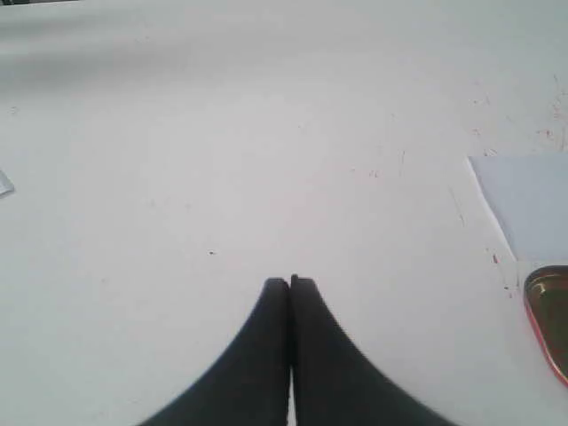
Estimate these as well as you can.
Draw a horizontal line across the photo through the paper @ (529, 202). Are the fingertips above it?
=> no
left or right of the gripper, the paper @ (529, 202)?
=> right
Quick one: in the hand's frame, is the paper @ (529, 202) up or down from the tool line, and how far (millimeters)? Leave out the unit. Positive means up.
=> -46
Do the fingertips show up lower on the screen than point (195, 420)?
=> no
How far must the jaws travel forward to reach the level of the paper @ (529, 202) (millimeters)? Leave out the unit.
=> 194
